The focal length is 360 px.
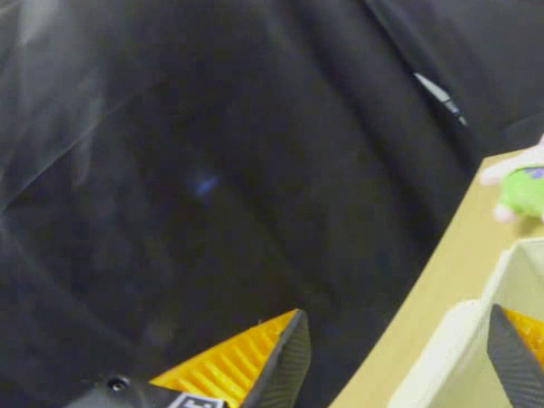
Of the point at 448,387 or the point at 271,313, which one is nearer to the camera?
the point at 448,387

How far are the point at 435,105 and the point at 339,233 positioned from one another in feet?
1.622

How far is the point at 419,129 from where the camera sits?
840 millimetres

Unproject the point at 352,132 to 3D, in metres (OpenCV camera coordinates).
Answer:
(0.178, -0.186, 0.795)

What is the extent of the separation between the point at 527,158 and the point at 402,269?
0.429 meters

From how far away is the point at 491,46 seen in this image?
713mm

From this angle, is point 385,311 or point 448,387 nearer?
point 448,387

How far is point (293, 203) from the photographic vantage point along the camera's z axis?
2.447 ft

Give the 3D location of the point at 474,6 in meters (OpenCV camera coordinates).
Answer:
(0.454, -0.563, 0.668)

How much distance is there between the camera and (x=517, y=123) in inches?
31.68

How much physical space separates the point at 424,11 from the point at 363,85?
0.990 ft

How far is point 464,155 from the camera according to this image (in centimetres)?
91.3

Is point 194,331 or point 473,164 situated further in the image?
point 473,164

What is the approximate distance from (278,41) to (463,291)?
0.694m

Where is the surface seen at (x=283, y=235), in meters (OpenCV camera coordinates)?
(0.021, 0.072, 0.732)

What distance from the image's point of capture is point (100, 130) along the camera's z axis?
61.5cm

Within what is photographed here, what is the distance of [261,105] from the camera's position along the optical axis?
2.408ft

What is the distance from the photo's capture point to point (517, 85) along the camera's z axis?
2.397 feet

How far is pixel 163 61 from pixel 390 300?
2.532 ft

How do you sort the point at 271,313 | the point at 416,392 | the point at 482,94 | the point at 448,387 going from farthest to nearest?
the point at 482,94 → the point at 271,313 → the point at 416,392 → the point at 448,387

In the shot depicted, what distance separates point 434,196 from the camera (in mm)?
874

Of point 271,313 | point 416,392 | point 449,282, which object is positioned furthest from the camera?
point 271,313

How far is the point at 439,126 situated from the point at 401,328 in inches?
24.39
